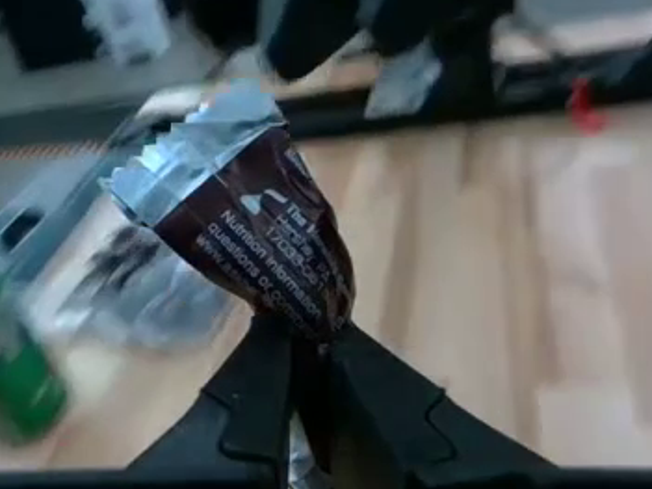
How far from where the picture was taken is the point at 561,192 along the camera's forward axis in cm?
44.4

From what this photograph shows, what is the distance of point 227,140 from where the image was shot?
94mm

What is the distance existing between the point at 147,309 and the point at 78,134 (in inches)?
110.39

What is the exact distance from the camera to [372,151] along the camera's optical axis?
0.543 metres

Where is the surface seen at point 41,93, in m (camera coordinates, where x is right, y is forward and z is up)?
(-1.782, 3.569, 0.945)

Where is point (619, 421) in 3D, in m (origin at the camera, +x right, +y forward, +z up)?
(0.137, 0.303, -0.083)

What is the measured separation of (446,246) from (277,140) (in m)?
0.341

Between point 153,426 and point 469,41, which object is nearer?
point 153,426

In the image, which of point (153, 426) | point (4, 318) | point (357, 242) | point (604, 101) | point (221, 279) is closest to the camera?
point (221, 279)

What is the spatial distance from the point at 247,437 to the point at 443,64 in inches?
19.92

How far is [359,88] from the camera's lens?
0.608 metres

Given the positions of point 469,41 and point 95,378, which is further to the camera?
point 469,41

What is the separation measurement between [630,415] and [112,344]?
31.9 centimetres

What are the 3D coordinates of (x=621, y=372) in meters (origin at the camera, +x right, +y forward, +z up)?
(0.147, 0.323, -0.065)

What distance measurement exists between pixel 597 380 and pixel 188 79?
3.086 m

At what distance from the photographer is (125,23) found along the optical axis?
11.580 ft

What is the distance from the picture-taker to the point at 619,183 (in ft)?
1.436

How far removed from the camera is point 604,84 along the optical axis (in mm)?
503

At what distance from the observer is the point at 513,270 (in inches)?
15.50

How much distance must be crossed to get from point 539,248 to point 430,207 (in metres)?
0.089

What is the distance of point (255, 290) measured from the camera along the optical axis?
0.303 ft

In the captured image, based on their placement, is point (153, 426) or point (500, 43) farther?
point (500, 43)

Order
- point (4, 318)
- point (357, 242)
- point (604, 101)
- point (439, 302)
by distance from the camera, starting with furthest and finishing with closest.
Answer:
1. point (604, 101)
2. point (357, 242)
3. point (439, 302)
4. point (4, 318)
